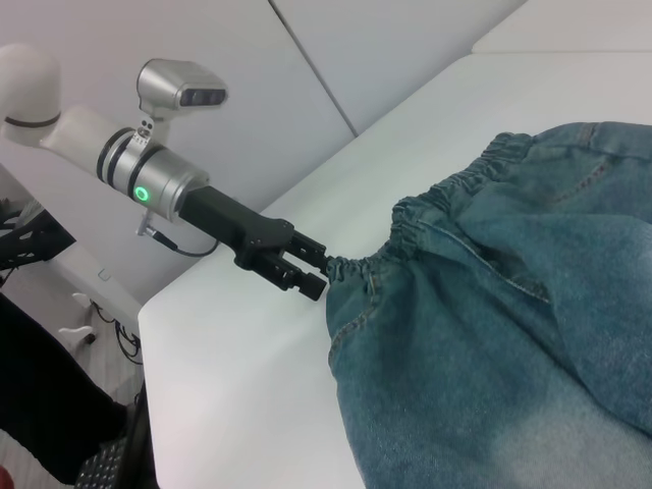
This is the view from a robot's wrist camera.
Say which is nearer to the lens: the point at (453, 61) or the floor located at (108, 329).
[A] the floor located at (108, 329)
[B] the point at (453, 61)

B

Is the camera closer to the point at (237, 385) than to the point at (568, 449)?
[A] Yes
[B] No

B

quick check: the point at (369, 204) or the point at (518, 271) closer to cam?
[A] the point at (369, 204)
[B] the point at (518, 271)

B

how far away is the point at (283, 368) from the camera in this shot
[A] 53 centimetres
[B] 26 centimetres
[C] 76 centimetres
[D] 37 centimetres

A

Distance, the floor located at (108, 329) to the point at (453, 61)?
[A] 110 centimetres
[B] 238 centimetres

B

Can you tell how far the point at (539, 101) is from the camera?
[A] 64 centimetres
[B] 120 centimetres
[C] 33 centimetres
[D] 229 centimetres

A

